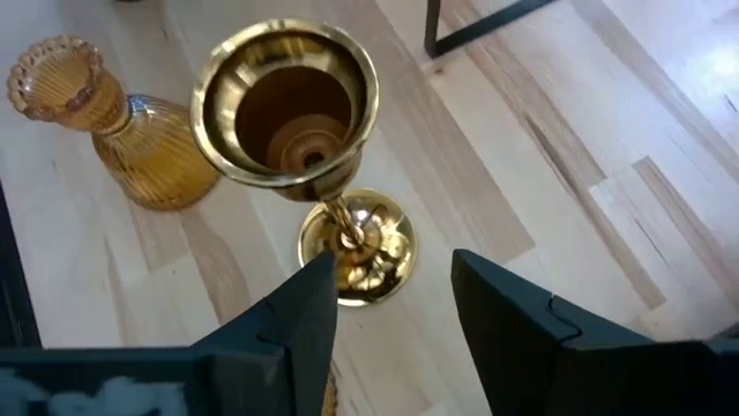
Estimate the distance between the camera and the short brass candle stick holder at 286,110. (Unit: centimeters) -> Approx. 13.7 cm
Which has the lower depth value, the point at 528,299 or the point at 61,151? -> The point at 528,299
Which is at less depth: the point at 313,268 or the point at 525,234? -> The point at 313,268
Is the point at 228,332 more distant from the camera than 4.2 cm? -> Yes
Checking: how far is the short brass candle stick holder at 286,110 from the point at 61,151? (Unit: centimeters) -> Approx. 19.3 cm
I'd like the distance from the camera to the point at 618,136. (Unit: centimeters) -> Approx. 22.6 cm
